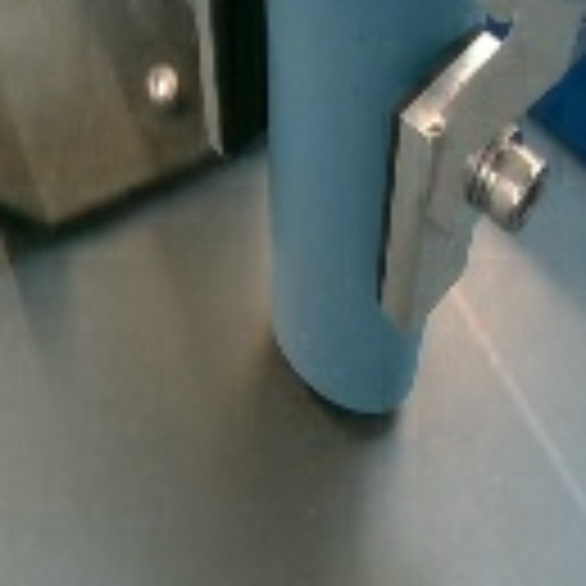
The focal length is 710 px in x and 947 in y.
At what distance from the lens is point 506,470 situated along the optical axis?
18.4cm

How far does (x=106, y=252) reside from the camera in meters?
0.21

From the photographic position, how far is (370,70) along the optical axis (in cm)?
12.3

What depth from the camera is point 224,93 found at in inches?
5.92

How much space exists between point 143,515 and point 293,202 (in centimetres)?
7.1

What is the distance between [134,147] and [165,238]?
0.03 meters

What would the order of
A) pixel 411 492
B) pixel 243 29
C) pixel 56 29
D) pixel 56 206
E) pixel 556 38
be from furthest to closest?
pixel 56 29 → pixel 56 206 → pixel 411 492 → pixel 243 29 → pixel 556 38

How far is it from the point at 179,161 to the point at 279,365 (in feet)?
0.20

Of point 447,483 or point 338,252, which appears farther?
point 447,483

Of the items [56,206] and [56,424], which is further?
[56,206]

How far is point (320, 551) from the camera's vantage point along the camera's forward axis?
0.17m

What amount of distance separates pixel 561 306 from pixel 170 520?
4.79 inches

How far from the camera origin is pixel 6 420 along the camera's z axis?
0.601 ft

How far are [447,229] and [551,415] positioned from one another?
85 mm

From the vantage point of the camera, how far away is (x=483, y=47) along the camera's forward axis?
0.12 m

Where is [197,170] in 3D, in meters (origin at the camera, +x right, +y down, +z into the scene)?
(-0.030, -0.029, 0.223)

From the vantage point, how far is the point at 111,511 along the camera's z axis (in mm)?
173

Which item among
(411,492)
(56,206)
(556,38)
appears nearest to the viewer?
(556,38)

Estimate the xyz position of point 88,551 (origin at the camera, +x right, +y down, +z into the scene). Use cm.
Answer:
(-4.9, 4.7, 16.8)

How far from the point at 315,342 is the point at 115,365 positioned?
0.06m

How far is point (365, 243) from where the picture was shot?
147 millimetres

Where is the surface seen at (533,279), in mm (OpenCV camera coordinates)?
(73, -3, 213)

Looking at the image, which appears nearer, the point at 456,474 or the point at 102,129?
the point at 456,474
